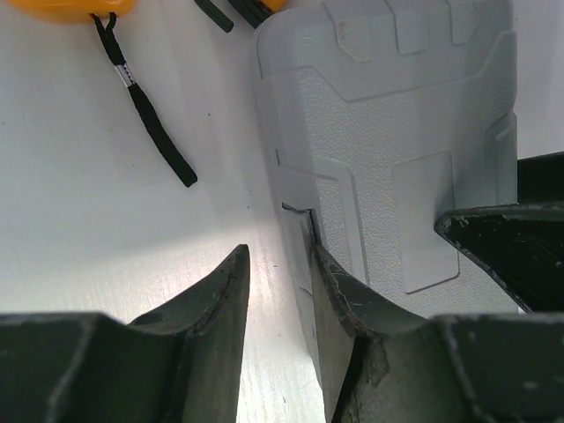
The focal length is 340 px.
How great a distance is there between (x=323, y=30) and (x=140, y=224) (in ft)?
0.397

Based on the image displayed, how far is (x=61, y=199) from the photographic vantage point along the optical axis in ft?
0.517

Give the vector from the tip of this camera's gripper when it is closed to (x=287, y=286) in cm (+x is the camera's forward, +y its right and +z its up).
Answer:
(4.9, 0.4, -2.5)

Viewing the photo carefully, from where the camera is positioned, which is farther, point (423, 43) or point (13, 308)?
point (13, 308)

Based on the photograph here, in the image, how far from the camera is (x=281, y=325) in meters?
0.204

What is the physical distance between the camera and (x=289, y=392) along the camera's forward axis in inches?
8.49

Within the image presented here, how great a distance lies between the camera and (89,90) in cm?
15.1

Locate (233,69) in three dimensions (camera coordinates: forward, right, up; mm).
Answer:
(166, -25, 69)

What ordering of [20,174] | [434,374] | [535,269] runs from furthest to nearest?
[20,174] → [535,269] → [434,374]

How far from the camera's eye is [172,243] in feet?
0.577

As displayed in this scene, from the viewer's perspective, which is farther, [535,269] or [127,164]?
[127,164]

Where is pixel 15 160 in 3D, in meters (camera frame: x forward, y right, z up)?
(0.149, -0.119, 0.023)

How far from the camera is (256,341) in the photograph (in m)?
0.201

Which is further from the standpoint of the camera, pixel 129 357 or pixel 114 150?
pixel 114 150

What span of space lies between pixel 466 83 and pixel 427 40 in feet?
0.086

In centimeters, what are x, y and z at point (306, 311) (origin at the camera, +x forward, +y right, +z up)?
(17.8, 1.1, -5.2)

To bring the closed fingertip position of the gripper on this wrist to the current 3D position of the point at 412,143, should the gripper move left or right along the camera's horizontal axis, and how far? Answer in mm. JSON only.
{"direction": "right", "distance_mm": 57}

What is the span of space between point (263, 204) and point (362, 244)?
6.0cm

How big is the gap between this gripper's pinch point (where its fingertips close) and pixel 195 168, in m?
0.062

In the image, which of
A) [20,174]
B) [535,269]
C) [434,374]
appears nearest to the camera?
[434,374]

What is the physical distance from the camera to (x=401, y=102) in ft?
0.460

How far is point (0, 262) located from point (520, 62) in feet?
0.997

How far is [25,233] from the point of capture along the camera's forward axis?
0.514ft

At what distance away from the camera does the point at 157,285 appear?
0.586 ft

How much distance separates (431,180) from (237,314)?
102 mm

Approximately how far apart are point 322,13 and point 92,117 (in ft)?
0.359

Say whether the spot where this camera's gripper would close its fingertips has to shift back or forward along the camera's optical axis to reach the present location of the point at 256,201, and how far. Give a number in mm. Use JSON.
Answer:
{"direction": "forward", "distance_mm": 34}
